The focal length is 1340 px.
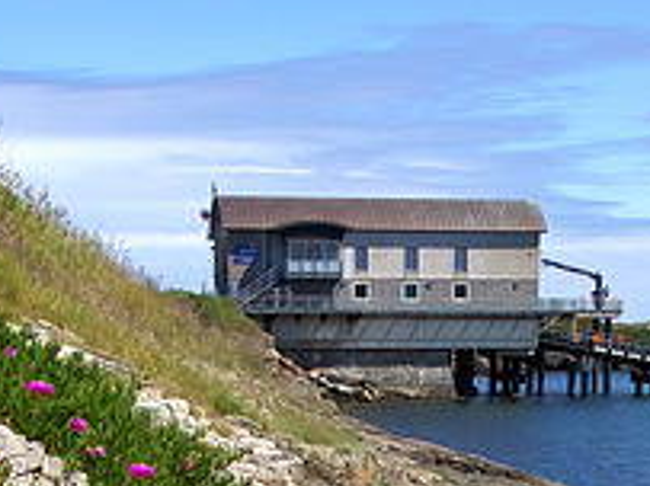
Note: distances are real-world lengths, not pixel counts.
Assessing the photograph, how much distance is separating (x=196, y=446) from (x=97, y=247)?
10614mm

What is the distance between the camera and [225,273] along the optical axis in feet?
235

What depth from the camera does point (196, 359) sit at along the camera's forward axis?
19.1 metres

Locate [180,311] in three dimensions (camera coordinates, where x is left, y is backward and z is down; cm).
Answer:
(264, -2420, 125)

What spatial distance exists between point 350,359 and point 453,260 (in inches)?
294

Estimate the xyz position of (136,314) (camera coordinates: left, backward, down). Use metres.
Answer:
(2.68, -18.71, 1.02)

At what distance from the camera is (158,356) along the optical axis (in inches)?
626

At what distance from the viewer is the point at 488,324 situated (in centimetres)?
7144

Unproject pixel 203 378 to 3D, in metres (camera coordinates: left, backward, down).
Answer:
(1.55, -16.80, 1.72)

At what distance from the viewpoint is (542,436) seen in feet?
179

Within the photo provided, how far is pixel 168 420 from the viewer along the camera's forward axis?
41.2 ft

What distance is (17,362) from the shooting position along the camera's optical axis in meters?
10.6

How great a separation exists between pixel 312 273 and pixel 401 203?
7.47m

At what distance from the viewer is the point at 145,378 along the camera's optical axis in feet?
46.3

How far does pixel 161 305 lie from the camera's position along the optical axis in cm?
2161
